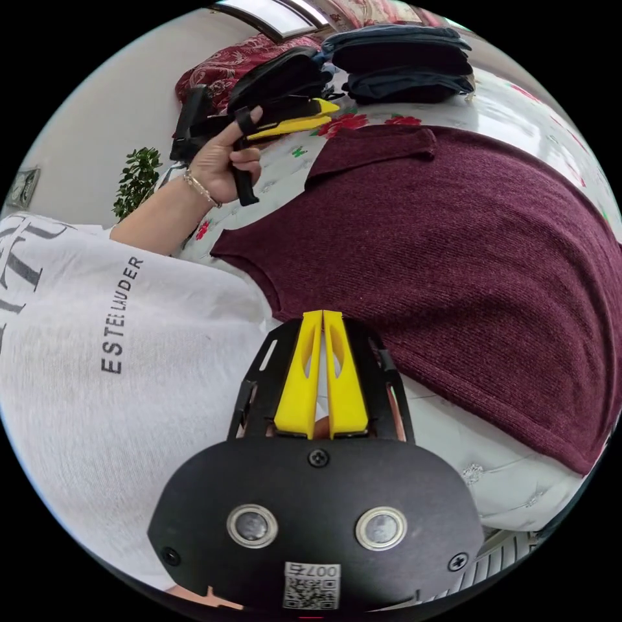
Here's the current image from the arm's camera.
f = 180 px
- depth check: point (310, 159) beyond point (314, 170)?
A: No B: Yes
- B
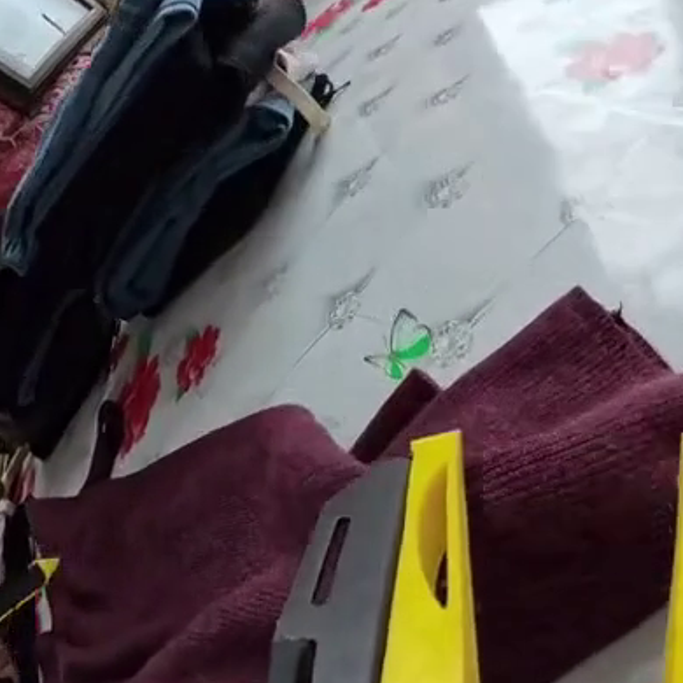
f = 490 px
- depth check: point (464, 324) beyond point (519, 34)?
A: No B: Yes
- A
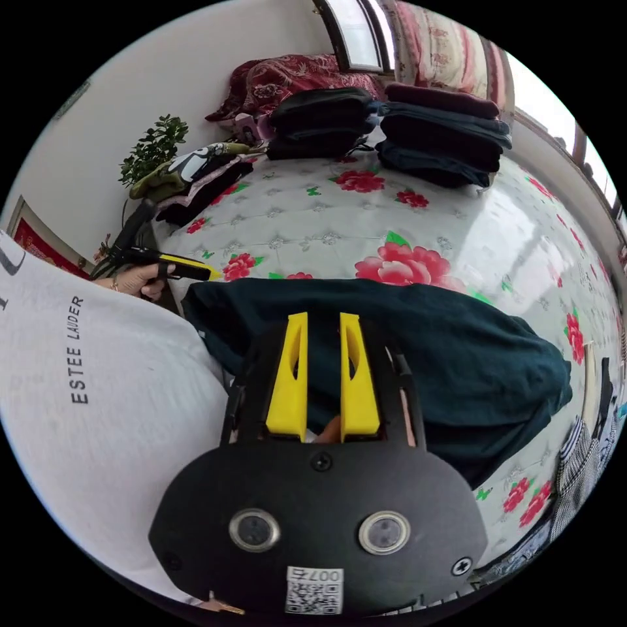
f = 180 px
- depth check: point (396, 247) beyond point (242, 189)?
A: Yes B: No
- B
